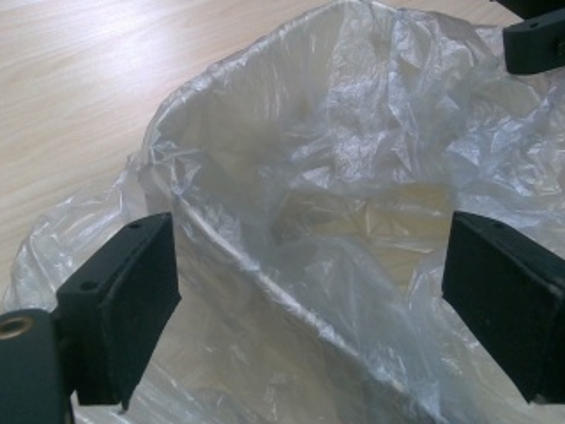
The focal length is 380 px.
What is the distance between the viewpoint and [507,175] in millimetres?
178

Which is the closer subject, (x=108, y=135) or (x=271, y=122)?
(x=271, y=122)

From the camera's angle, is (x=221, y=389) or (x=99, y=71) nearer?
(x=221, y=389)

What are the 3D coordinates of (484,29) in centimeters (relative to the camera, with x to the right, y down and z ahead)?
(9.9, -9.0, 18.8)

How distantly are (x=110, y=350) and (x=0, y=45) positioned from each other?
382 mm

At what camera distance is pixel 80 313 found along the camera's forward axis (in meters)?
0.06

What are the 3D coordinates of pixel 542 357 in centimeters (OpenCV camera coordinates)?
(4.6, 2.6, 6.8)

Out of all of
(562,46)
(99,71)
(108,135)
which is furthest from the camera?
(99,71)

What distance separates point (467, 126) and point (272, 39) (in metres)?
0.10

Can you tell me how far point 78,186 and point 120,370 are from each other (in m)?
0.24

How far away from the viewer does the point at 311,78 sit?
0.605 ft

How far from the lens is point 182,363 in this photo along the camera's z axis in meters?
0.21

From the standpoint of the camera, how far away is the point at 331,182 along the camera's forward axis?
196 mm

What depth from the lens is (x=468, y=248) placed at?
0.288ft

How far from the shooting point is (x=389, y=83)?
0.624 feet

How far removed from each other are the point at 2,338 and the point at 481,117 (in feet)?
0.65

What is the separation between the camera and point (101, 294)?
0.06 metres

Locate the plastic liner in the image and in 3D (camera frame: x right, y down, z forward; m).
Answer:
(357, 166), at (0.038, -0.023, 0.193)
